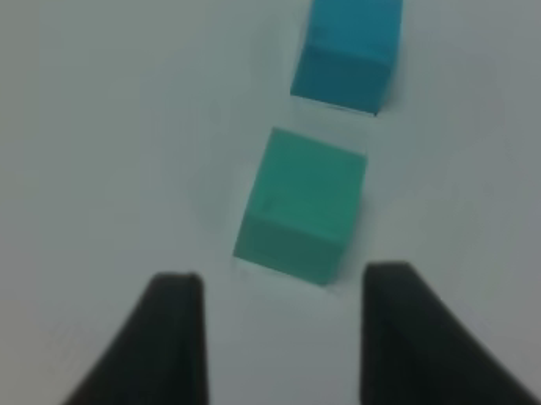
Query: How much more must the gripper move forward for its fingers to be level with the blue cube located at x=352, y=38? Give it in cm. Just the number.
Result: 28.4
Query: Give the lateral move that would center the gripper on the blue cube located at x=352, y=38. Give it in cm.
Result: 4.6 right
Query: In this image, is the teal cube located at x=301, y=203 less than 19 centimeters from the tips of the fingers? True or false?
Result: false
